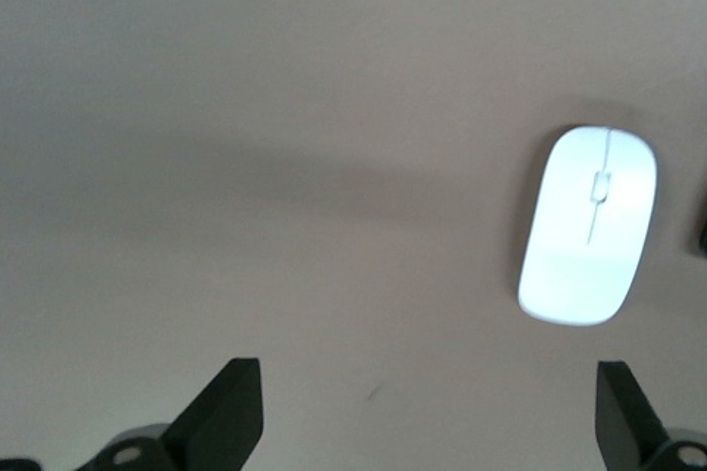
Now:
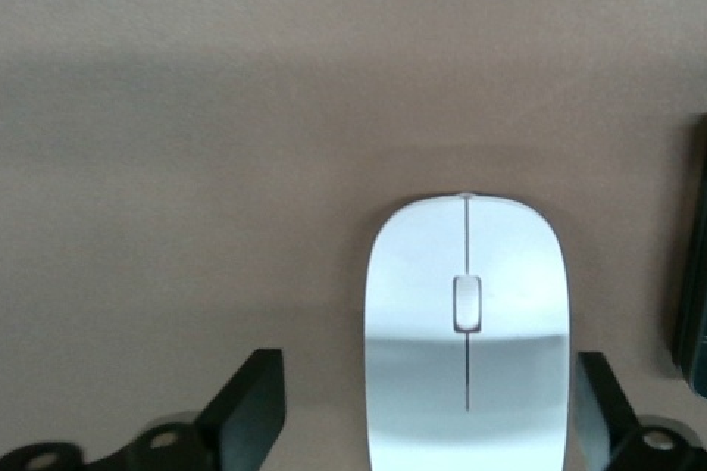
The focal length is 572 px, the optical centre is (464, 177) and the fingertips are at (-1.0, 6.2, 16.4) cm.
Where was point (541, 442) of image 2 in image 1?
[622, 268]
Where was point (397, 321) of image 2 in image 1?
[559, 189]
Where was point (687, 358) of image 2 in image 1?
out of view
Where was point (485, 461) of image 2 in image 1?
[589, 274]
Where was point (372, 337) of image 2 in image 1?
[543, 195]
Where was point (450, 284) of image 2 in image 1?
[593, 175]
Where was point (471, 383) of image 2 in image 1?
[594, 228]
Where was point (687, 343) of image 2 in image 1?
out of view
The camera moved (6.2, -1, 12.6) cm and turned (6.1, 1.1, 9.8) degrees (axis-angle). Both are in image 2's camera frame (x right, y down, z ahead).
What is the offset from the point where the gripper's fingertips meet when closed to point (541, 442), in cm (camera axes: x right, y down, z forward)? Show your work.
In image 1: (622, 268)
Lens distortion: small
With the camera's turn undone = (622, 268) rotated by (-6.1, -1.1, -9.8) degrees = (632, 303)
Parallax in y = 303 − 442 = -139 px
Pixels from centre = 303 − 177 = 126 px
Depth = (focal length × move down − pixels from centre × move ahead) ÷ parallax = (572 × (-1) − 126 × 12.6) ÷ (-139) = (-572 − 1587.6) ÷ (-139) = -2159.6 ÷ (-139) = 15.5 cm
Right of the camera = (x − centre x) × depth ÷ focal length = (541 − 464) × 15.5 ÷ 572 = 2.1 cm
Down from the camera = (y − centre y) × depth ÷ focal length = (442 − 177) × 15.5 ÷ 572 = 7.2 cm
From the fingertips = (right, down, depth) − fingertips = (2.1, 7.2, 15.5) − (-1.0, 6.2, 16.4) = (3.1, 1.0, -0.9) cm
Would closing now pinch that exact spot? maybe
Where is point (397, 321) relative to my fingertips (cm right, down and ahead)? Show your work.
In image 1: (559, 189)
Lens distortion: small
With the camera's turn undone = (559, 189) rotated by (-6.1, -1.1, -9.8) degrees = (554, 234)
Parallax in x = 554 − 397 = 157 px
Pixels from centre = 554 − 464 = 90 px
Depth = (focal length × move right − pixels from centre × move ahead) ÷ parallax = (572 × 6.2 − 90 × 12.6) ÷ 157 = (3546.4 − 1134) ÷ 157 = 2412.4 ÷ 157 = 15.4 cm
Right of the camera = (x − centre x) × depth ÷ focal length = (397 − 464) × 15.4 ÷ 572 = -1.8 cm
Down from the camera = (y − centre y) × depth ÷ focal length = (321 − 177) × 15.4 ÷ 572 = 3.9 cm
From the fingertips = (right, down, depth) − fingertips = (-1.8, 3.9, 15.4) − (-1.0, 6.2, 16.4) = (-0.8, -2.3, -1.0) cm
Would closing now pinch that exact spot? no
